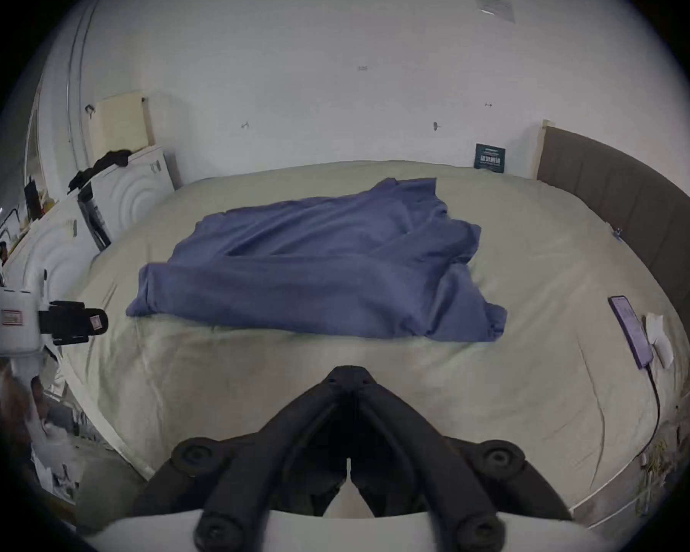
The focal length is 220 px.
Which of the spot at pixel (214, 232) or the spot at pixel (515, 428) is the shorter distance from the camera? spot at pixel (515, 428)
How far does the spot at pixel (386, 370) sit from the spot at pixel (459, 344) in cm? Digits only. 8.8
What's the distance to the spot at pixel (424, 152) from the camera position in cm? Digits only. 90.1
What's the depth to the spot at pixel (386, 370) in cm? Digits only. 20.2
